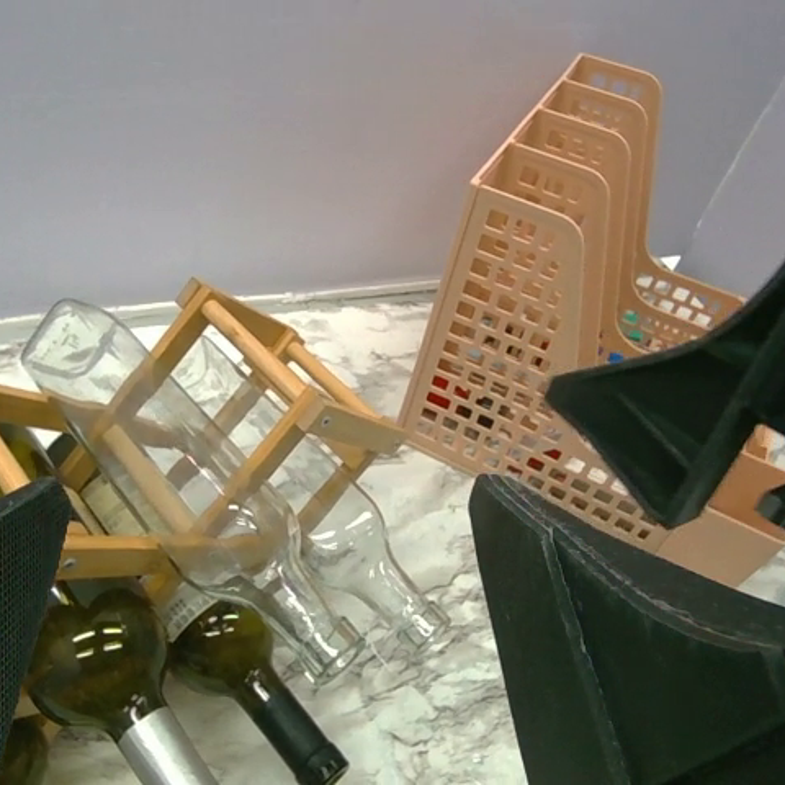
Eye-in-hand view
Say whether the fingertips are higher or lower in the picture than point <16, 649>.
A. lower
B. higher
B.

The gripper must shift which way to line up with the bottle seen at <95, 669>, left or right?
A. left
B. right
A.

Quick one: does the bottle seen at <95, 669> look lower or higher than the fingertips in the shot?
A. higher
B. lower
B.

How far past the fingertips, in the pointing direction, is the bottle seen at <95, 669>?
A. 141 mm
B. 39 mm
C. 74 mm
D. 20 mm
B.

